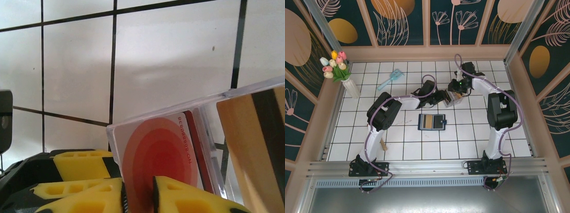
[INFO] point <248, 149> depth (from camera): 0.084 m
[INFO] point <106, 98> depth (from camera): 0.188 m
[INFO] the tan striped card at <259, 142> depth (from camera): 0.076 m
